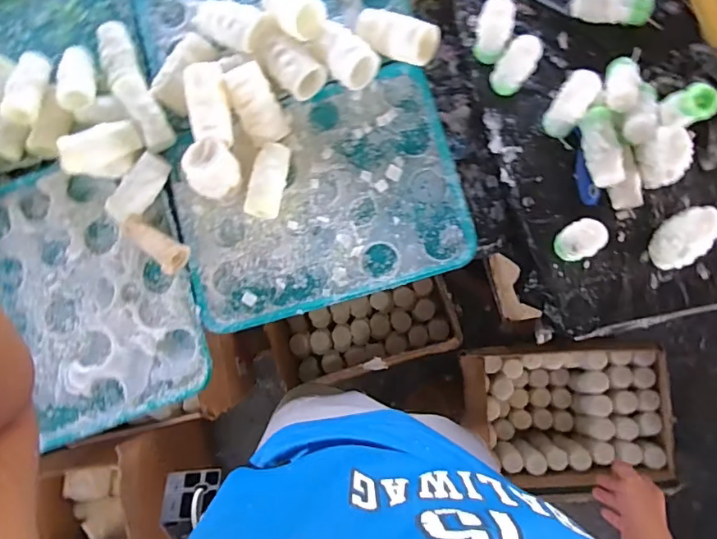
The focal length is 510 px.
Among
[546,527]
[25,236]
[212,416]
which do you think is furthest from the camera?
[212,416]

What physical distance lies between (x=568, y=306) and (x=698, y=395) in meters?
0.926

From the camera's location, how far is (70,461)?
100.5cm

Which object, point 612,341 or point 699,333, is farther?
point 699,333

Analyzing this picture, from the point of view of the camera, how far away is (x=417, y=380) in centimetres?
137.5

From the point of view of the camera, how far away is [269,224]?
2.636 feet

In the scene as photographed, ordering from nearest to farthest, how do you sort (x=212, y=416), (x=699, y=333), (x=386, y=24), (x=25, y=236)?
(x=386, y=24) → (x=25, y=236) → (x=212, y=416) → (x=699, y=333)

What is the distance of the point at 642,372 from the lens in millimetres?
1167

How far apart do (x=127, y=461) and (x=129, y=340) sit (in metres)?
0.400

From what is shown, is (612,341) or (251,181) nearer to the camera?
(251,181)

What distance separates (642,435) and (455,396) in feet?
1.422

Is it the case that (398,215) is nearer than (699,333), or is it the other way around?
(398,215)

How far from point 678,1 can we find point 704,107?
228mm

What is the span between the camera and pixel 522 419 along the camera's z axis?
127.9cm

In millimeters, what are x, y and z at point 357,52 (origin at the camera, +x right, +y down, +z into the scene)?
(-2, -320, 749)

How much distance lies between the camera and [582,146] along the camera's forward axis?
27.37 inches

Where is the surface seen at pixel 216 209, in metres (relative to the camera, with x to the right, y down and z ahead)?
(-0.229, -0.097, 0.815)

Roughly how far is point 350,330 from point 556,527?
3.259 feet

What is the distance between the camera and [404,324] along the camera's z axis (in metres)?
1.344

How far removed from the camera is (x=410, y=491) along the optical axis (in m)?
0.406

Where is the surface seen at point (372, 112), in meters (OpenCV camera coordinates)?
(0.022, -0.249, 0.810)

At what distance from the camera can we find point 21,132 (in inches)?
31.75

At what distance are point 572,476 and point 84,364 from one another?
102.6 cm
